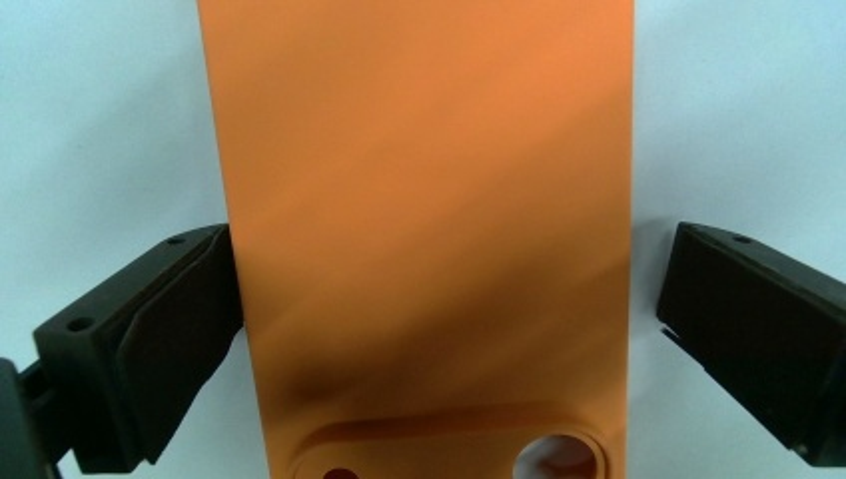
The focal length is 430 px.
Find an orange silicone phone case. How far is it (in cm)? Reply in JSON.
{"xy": [423, 118], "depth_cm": 7.4}
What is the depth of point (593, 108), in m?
0.07
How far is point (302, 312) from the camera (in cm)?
8.1
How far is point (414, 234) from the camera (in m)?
0.08
